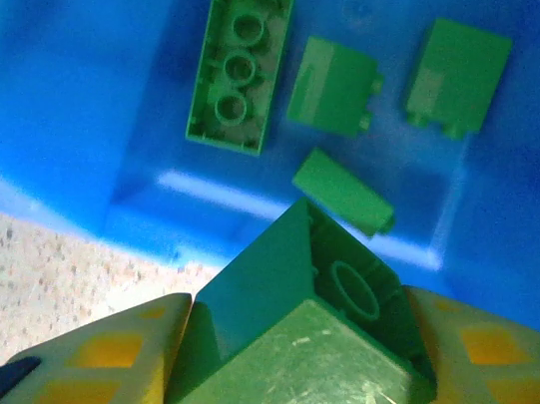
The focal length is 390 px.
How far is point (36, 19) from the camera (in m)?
0.086
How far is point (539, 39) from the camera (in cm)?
14.1
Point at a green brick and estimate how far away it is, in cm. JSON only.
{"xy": [461, 64], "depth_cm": 15.4}
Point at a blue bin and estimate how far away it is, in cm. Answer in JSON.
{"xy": [182, 209], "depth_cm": 14.4}
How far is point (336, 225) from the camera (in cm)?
8.7
